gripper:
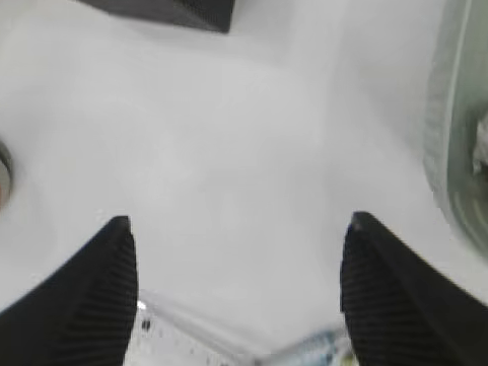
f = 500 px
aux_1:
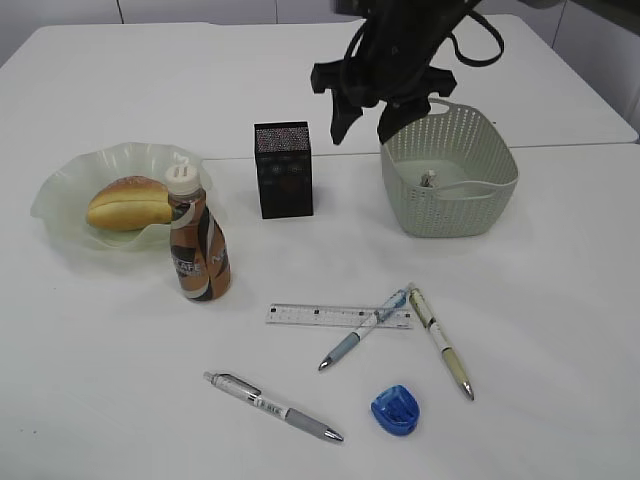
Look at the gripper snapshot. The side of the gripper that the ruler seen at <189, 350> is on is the left.
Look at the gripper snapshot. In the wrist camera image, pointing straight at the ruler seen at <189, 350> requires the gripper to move down.
